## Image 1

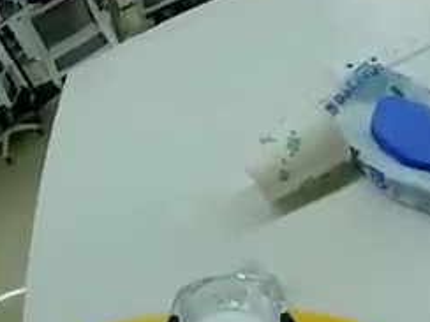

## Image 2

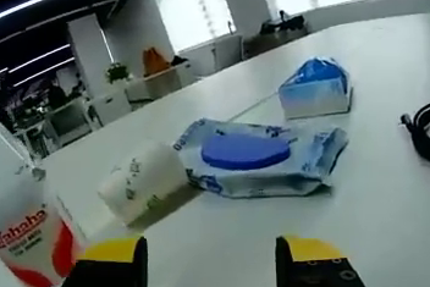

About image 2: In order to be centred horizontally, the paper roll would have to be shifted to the right.
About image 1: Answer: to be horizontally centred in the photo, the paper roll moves left.
